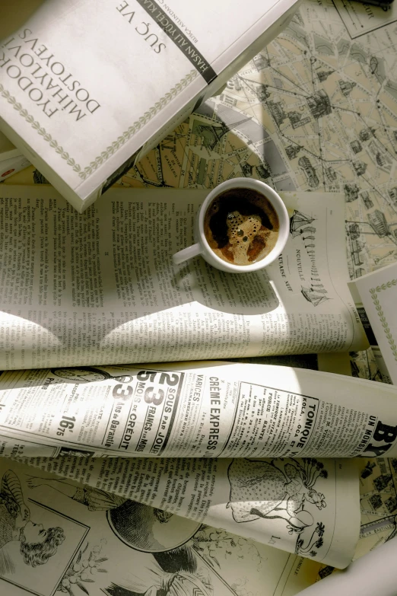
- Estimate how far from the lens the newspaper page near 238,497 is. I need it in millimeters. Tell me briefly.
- Depth: 530mm.
